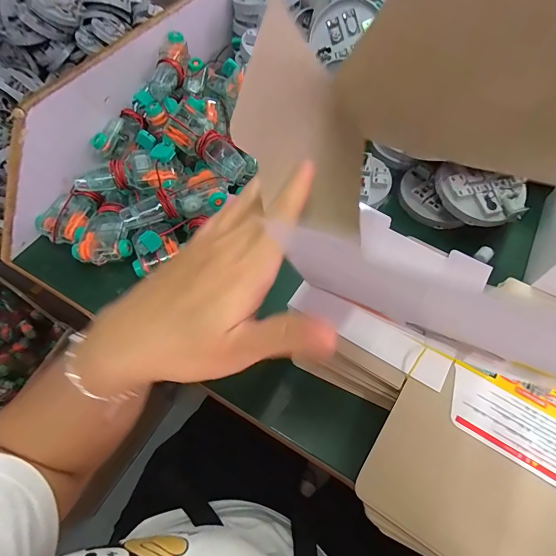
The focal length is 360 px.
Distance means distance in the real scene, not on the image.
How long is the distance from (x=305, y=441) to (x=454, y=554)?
5.78 inches

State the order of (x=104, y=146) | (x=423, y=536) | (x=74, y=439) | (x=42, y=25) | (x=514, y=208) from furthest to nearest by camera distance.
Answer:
(x=42, y=25) > (x=104, y=146) > (x=514, y=208) > (x=423, y=536) > (x=74, y=439)

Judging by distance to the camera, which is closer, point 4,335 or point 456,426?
point 456,426

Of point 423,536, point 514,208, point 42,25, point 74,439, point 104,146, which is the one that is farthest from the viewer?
point 42,25

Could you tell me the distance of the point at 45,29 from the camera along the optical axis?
81.7 cm

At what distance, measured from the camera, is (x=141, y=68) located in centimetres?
48.2

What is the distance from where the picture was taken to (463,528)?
0.984ft

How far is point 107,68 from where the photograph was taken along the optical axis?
44.3 centimetres

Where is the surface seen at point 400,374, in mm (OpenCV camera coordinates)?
(118, 93, 345)

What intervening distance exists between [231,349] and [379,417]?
8.35 inches

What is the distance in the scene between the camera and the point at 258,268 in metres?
0.198

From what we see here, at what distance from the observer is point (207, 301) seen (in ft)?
0.619

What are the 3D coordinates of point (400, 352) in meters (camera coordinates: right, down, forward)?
(0.120, 0.073, 0.352)

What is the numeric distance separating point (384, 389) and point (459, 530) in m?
0.123

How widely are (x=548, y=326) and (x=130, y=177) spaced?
438 millimetres

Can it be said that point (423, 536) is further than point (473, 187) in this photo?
No

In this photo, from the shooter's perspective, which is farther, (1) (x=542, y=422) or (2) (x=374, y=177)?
(2) (x=374, y=177)

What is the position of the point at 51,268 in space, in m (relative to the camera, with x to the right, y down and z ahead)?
(-0.296, -0.012, 0.469)

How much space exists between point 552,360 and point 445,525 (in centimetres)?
21.9

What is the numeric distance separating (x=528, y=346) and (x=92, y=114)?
514mm

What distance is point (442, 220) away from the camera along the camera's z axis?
0.461 meters

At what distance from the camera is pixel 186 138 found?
44.8 cm

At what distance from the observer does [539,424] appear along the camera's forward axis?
1.060 ft
